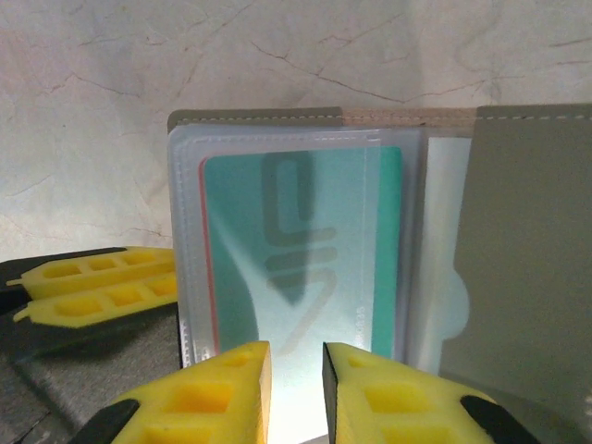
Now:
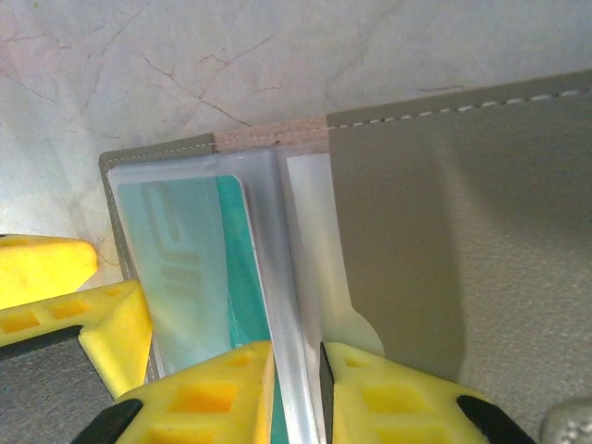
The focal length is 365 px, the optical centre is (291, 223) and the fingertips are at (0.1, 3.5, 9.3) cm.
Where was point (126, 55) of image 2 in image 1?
[231, 44]
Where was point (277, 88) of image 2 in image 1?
[404, 58]
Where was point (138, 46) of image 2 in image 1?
[246, 35]
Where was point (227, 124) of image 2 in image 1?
[346, 96]
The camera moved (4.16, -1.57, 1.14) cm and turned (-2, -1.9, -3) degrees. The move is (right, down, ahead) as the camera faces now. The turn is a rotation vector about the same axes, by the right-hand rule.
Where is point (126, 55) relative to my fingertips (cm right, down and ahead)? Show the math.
Same point in image 1: (231, 44)
Lens distortion: small
With the camera's turn undone = (231, 44) rotated by (2, 1.9, 3) degrees = (252, 26)
Shift in x = 252 − 126 = 126 px
Pixels from centre = 252 − 291 = -39 px
Depth = (focal length × move right − pixels from centre × move ahead) ÷ shift = (365 × 4.16 − (-39) × 1.14) ÷ 126 = (1518.4 − (-44.46)) ÷ 126 = 1562.86 ÷ 126 = 12.4 cm
Right of the camera = (x − centre x) × depth ÷ focal length = (126 − 291) × 12.4 ÷ 365 = -5.6 cm
Down from the camera = (y − centre y) × depth ÷ focal length = (55 − 223) × 12.4 ÷ 365 = -5.7 cm
Offset = (right, down, depth) − fingertips = (-5.6, -5.7, 12.4) − (0.1, 3.5, 9.3) = (-5.7, -9.2, 3.1) cm
Between the fingers? no
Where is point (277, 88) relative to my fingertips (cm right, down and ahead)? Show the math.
Same point in image 1: (404, 58)
Lens distortion: small
With the camera's turn undone = (404, 58) rotated by (2, 1.9, 3) degrees = (428, 47)
Shift in x = 428 − 277 = 151 px
Pixels from centre = 428 − 291 = 137 px
Depth = (focal length × move right − pixels from centre × move ahead) ÷ shift = (365 × 4.16 − 137 × 1.14) ÷ 151 = (1518.4 − 156.18) ÷ 151 = 1362.22 ÷ 151 = 9.0 cm
Right of the camera = (x − centre x) × depth ÷ focal length = (277 − 291) × 9.0 ÷ 365 = -0.3 cm
Down from the camera = (y − centre y) × depth ÷ focal length = (88 − 223) × 9.0 ÷ 365 = -3.3 cm
Offset = (right, down, depth) − fingertips = (-0.3, -3.3, 9.0) − (0.1, 3.5, 9.3) = (-0.4, -6.8, -0.3) cm
Between the fingers? no
